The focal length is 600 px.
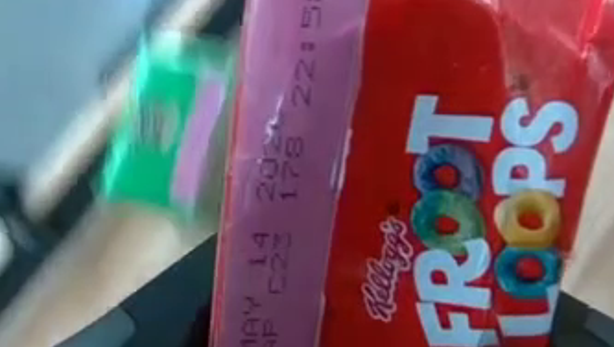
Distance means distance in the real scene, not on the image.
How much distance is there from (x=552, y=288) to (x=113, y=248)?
33.4 centimetres

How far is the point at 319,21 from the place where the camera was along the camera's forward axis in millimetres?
61

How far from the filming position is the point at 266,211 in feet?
0.21

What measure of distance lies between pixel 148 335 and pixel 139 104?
200 mm

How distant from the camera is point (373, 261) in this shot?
6.5 cm

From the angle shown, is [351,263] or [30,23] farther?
[30,23]

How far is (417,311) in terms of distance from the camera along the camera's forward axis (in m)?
0.07

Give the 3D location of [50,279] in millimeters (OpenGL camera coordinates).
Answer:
(-157, -65, -362)

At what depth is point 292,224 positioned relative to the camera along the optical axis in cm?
6.5

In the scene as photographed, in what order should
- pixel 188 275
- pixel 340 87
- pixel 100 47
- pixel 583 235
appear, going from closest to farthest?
1. pixel 340 87
2. pixel 188 275
3. pixel 583 235
4. pixel 100 47

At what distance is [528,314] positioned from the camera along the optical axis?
0.07 m

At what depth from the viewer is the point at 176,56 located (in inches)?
10.08

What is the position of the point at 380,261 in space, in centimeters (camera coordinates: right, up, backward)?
(0.8, -0.9, -6.5)

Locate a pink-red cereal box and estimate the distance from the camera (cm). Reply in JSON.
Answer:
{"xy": [434, 189], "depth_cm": 6.4}

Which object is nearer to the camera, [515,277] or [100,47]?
[515,277]

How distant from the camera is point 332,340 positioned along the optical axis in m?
0.07
